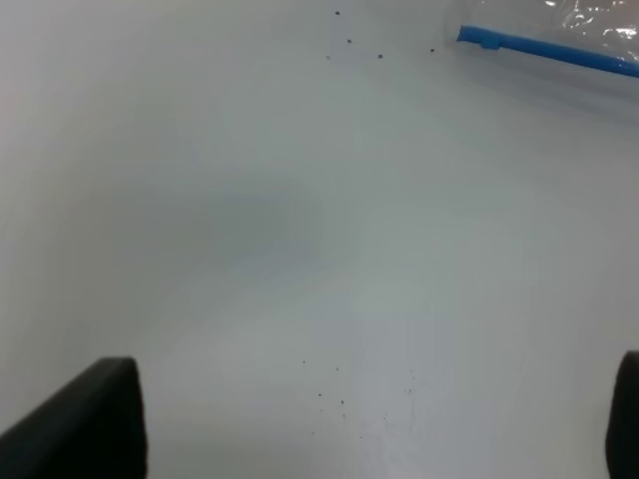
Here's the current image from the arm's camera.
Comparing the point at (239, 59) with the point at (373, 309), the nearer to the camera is the point at (373, 309).
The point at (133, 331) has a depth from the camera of 38.5 cm.
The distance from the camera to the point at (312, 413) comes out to 36.4 cm.
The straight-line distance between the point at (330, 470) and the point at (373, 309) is 8.4 cm.
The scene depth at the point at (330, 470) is 35.1 cm.
